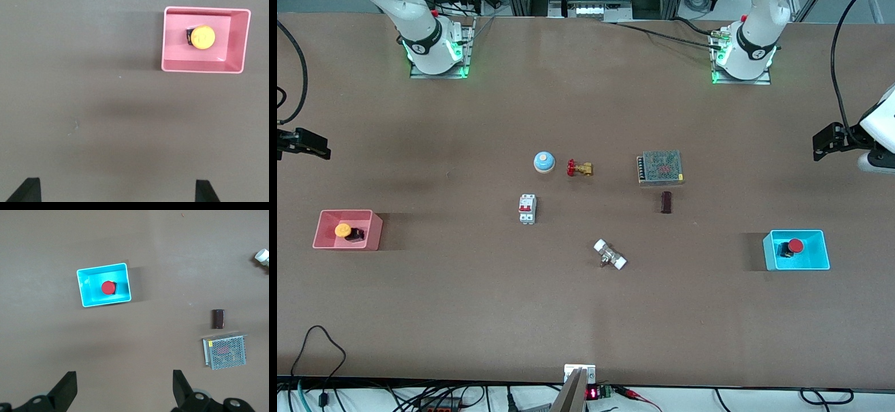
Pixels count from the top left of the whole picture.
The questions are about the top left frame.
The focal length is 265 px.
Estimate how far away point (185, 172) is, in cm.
59.6
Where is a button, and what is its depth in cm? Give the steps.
Position in the image: (202, 37)
Edges: (190, 37), (214, 37)
Size in pixels = 214 − 190 = 24 px
Physical size ≈ 4.0 cm
Depth = focal length × physical size ÷ size in pixels = 265 × 4.0 ÷ 24 = 44.2 cm
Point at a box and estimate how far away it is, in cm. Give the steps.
Position in the image: (204, 67)
Edges: (162, 38), (247, 42)
Size in pixels = √((247 − 162)² + (42 − 38)²) = 85 px
Physical size ≈ 15.4 cm
Depth = focal length × physical size ÷ size in pixels = 265 × 15.4 ÷ 85 = 48.0 cm
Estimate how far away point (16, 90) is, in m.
0.54
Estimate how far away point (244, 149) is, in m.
0.58
